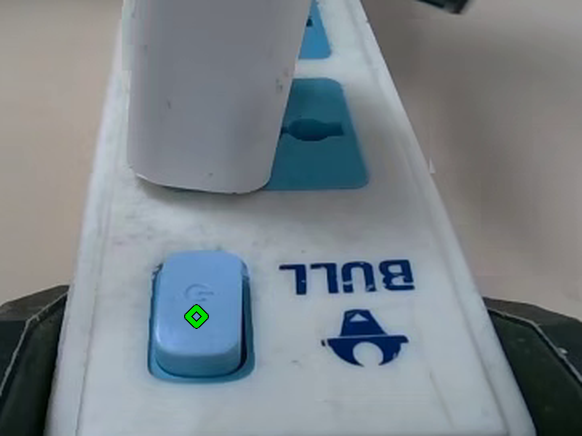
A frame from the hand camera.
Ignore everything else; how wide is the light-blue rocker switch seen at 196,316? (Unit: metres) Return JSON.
{"answer_m": 0.011}
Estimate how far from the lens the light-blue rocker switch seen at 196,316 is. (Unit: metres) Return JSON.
{"answer_m": 0.074}
